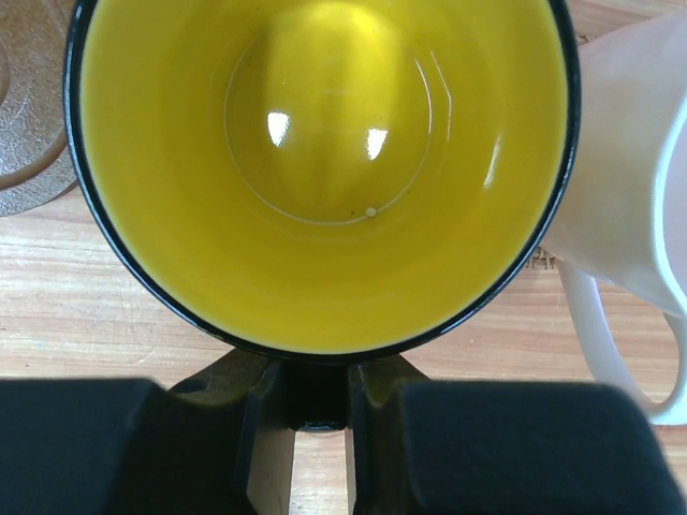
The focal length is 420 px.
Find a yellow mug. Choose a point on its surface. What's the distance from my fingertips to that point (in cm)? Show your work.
Where the fingertips would meet: pixel (322, 309), depth: about 14.9 cm
Yellow mug: pixel (325, 176), depth: about 13.8 cm
Forward = object depth - fingertip depth = 13.8 - 14.9 = -1.1 cm
Right of the fingertips: about 0.2 cm
Down from the fingertips: about -4.5 cm
Straight-line distance = sqrt(forward^2 + right^2 + down^2) = sqrt((-1.1)^2 + 0.2^2 + (-4.5)^2) = 4.6 cm
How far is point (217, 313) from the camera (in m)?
0.082
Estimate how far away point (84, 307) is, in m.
0.181
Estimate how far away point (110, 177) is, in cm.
8.0
